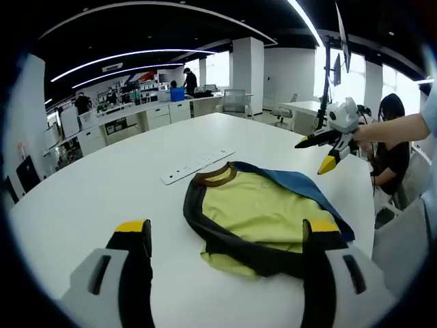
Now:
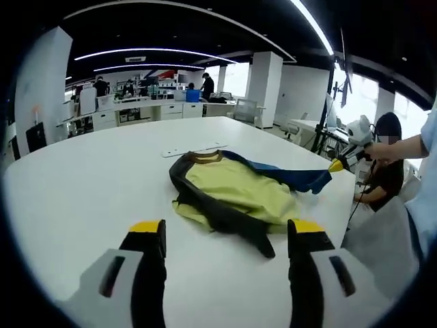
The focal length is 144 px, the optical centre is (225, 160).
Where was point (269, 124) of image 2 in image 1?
[259, 110]
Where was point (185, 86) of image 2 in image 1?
[167, 85]
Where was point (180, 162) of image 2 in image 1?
[191, 192]
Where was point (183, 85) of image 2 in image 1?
[165, 84]
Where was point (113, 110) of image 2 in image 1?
[98, 125]
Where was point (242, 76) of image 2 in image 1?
[223, 65]
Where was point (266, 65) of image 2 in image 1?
[247, 51]
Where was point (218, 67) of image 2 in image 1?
[197, 60]
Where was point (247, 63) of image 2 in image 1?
[227, 52]
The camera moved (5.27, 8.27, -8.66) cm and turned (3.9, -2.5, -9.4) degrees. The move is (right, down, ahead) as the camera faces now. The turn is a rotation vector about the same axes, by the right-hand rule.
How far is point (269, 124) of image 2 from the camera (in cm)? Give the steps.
Match in image 1: (259, 110)
Lens distortion: small
With the camera's turn undone = (259, 110) rotated by (-3.9, 2.5, 9.4) degrees = (272, 127)
Shift in x = 272 - 269 = 3 px, too small to triangulate
Depth ~ 460.2 cm
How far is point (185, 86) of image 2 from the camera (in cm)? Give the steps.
Match in image 1: (167, 85)
Lens distortion: too large to triangulate
Depth ~ 473.8 cm
